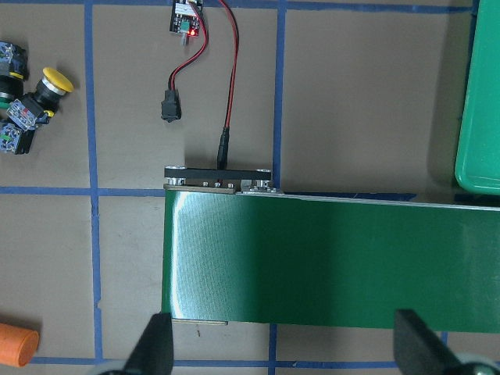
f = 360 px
Prompt: Would nudging the camera rightward bring the green tray seen at (478, 156) closer to the middle of the view?
Response: Yes

Prompt: Would a person facing the camera need to reach to their left to get the yellow-capped button seen at (56, 78)?
Response: No

Prompt: In standard image coordinates, is the x value of the yellow-capped button seen at (56, 78) greater than half the image width?
Response: No

